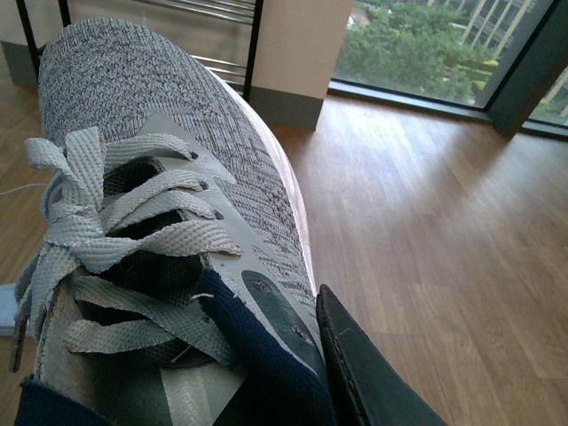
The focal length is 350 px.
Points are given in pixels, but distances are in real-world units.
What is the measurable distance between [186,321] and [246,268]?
21mm

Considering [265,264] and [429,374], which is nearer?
[265,264]

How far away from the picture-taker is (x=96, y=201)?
0.278ft

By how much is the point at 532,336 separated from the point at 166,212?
953 mm

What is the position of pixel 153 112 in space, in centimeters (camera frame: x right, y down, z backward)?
(-5.0, -4.0, -13.4)

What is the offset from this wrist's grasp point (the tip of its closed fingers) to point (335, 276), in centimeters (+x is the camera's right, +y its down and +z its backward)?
(10.7, 10.8, -68.3)

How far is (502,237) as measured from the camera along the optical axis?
1044mm

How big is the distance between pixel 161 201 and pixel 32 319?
0.126ft

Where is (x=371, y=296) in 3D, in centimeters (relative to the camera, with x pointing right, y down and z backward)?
(18.9, 17.3, -76.5)

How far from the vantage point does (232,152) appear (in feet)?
0.435

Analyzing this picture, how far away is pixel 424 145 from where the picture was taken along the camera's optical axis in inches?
54.46

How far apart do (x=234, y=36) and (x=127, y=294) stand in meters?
1.056

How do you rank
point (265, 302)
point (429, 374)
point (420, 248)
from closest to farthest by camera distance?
point (265, 302) → point (429, 374) → point (420, 248)

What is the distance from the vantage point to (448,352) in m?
0.707

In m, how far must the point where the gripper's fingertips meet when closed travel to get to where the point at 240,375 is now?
0.030

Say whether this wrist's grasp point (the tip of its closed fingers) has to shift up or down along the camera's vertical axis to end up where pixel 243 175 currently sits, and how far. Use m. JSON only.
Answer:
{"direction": "up", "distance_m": 0.038}

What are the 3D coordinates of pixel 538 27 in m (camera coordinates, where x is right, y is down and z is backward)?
(1.006, -0.750, -1.388)

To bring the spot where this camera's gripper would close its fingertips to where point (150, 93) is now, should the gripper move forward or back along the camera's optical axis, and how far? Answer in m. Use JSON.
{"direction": "forward", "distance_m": 0.039}

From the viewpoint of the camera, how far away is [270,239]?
10.6 cm

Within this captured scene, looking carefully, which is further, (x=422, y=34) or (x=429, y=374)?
(x=422, y=34)

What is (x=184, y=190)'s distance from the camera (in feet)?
0.312

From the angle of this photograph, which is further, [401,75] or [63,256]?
[401,75]

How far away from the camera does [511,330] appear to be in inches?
30.97

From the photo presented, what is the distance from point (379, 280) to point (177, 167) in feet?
2.489

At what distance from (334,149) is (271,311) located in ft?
3.836

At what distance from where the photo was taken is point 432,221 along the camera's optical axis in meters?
1.014

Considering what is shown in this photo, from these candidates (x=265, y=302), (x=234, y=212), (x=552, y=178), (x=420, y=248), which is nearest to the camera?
(x=265, y=302)
